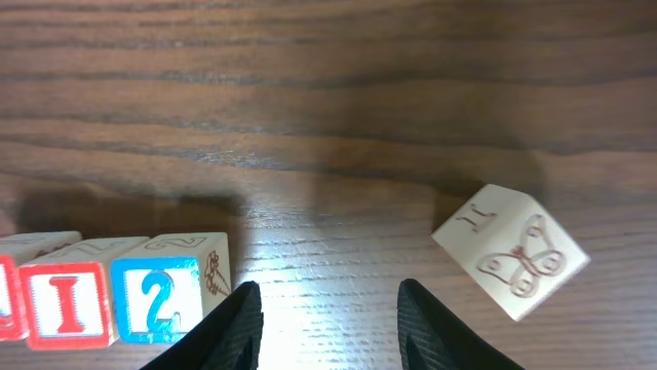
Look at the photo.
Input: How far in front of the tool tip does the cube at pixel (511, 247) sit along the tool axis, ignoring sideways offset? Report lengths in cm. Just the number.
Output: 1.3
Input: Which way, and how far, should the hand shift sideways to be centered on the numbered block at pixel (171, 273)? Report lengths in cm.
Output: 4.9 left
Input: Along the tool's pointing axis, how far past the tip is the numbered block at pixel (171, 273)? Report lengths in cm. Just the number.
Output: 1.2
